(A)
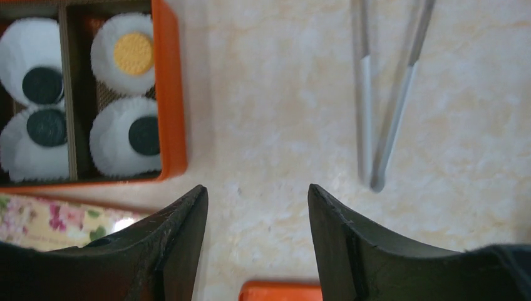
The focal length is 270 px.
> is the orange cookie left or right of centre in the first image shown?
Left
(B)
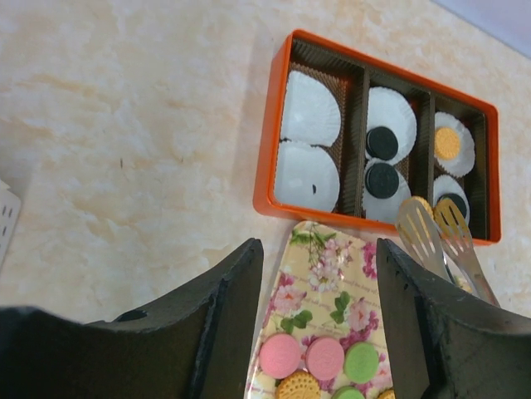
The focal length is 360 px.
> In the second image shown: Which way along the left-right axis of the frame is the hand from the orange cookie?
Left
